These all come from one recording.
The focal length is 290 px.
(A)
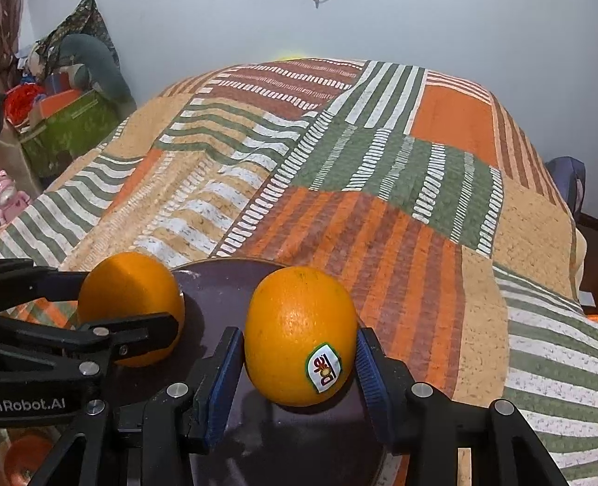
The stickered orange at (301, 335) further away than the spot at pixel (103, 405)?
yes
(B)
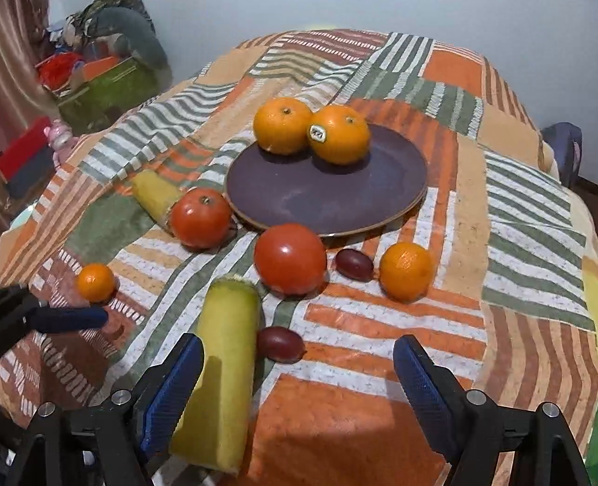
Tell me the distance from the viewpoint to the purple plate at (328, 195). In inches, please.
10
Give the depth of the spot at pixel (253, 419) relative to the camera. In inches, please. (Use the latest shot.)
5
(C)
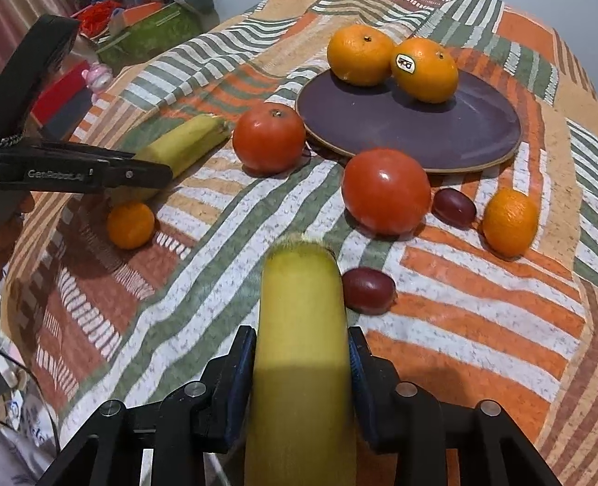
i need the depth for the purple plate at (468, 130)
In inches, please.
7
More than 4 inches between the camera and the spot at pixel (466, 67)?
yes
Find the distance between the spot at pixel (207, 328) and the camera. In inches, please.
5
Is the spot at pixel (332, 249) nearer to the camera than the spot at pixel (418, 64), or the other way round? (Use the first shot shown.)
spot at pixel (332, 249)
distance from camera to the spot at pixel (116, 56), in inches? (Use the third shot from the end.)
40
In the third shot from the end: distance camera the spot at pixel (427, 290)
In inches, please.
7
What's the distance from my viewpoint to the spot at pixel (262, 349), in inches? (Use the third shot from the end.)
4
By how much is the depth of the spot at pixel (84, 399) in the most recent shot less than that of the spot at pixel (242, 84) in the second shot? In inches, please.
13
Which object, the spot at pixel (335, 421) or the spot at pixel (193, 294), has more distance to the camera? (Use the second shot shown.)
spot at pixel (193, 294)
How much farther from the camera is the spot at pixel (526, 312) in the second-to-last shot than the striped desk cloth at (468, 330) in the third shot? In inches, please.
2
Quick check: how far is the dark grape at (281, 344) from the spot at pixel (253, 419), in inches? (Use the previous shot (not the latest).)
2
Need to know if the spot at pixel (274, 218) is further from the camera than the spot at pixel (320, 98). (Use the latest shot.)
no
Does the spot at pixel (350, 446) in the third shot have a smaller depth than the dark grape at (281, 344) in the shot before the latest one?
yes
